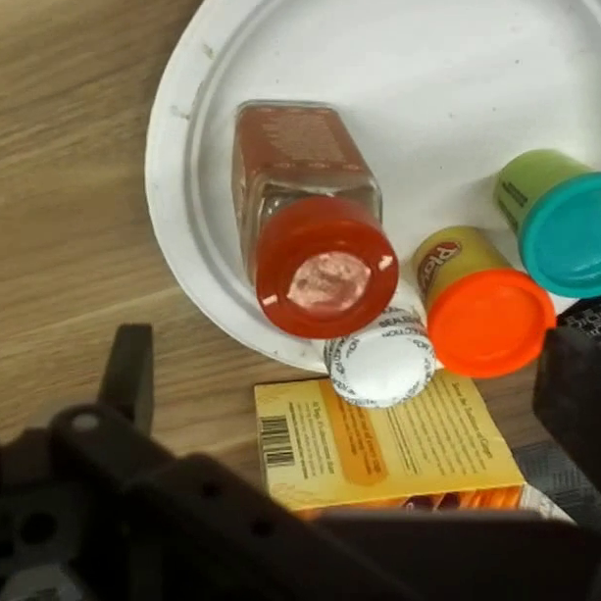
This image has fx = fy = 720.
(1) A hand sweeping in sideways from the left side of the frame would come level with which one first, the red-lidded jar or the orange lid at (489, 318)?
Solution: the red-lidded jar
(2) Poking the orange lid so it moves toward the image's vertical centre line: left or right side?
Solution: right
